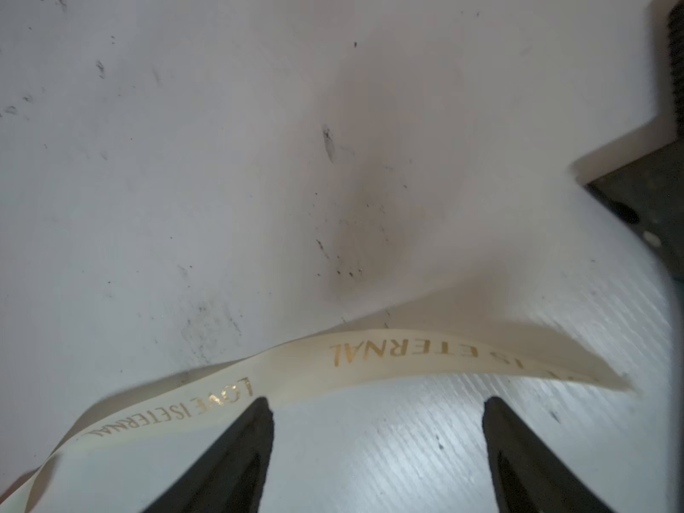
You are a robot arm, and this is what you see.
At what distance from the camera does the cream ribbon at (x=380, y=361) appear, in millimetres? Digits only.
Answer:
125
Tell me the distance from the viewpoint to point (x=357, y=39). Give it in millimetres. Digits only.
Answer:
118
Given 40 mm, is point (x=618, y=93) nearer the camera than that?
Answer:
no
